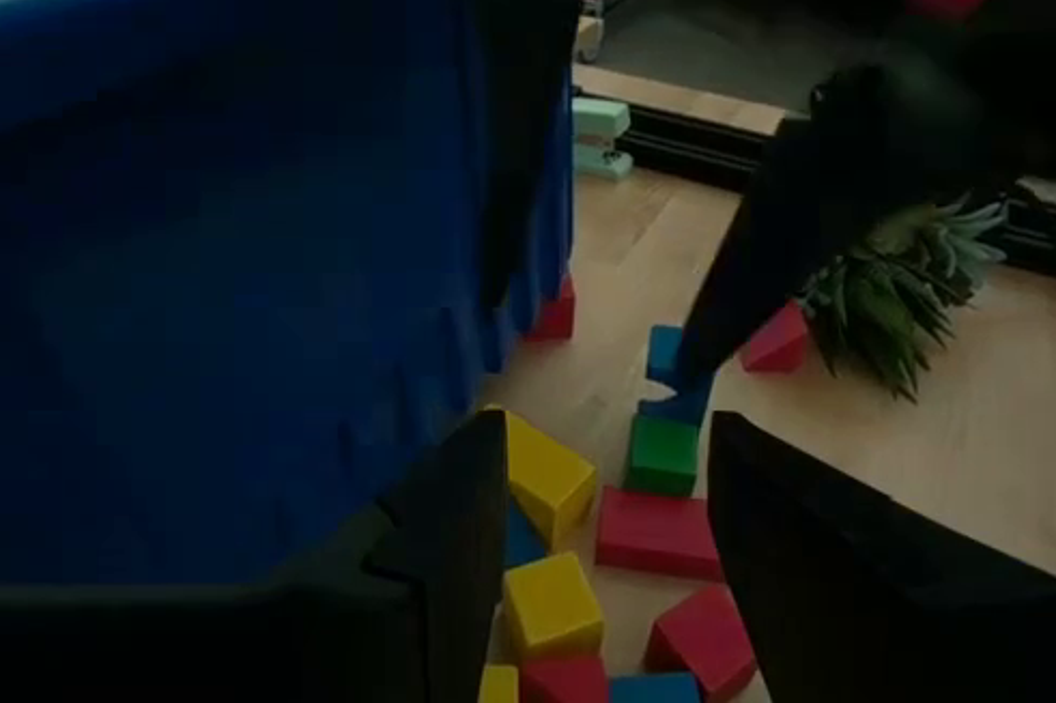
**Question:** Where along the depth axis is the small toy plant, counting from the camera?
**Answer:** Approximately 37 centimetres.

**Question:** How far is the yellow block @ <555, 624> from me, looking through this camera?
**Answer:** That's 24 centimetres.

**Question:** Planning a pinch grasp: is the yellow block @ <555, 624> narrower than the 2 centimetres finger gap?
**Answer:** nope

